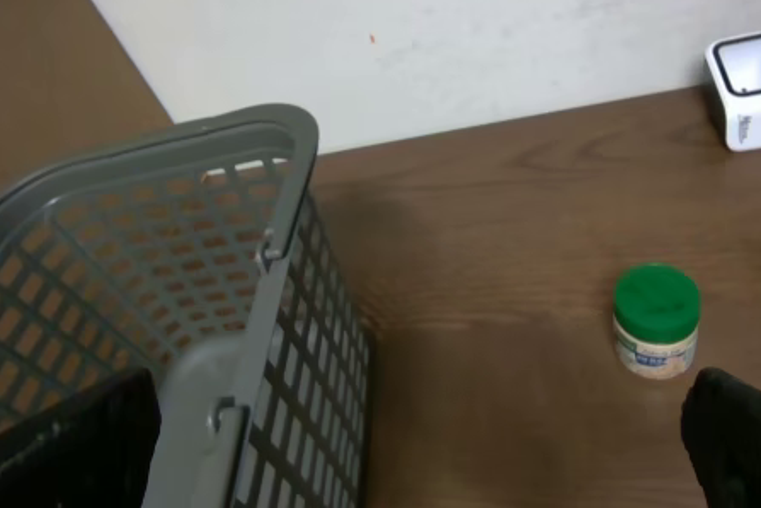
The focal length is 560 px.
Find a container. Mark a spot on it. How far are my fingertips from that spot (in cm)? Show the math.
Where the fingertips would meet: at (409, 397), depth: about 9.5 cm
Container: at (656, 311), depth: about 43.7 cm
Forward = object depth - fingertip depth = 43.7 - 9.5 = 34.2 cm
Right of the fingertips: about 19.2 cm
Down from the fingertips: about 5.3 cm
Distance = sqrt(forward^2 + right^2 + down^2) = sqrt(34.2^2 + 19.2^2 + 5.3^2) = 39.6 cm
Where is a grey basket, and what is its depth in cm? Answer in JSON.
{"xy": [148, 261], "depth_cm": 52.9}
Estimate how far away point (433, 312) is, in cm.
59.6
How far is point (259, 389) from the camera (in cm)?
25.4
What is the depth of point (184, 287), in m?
0.562
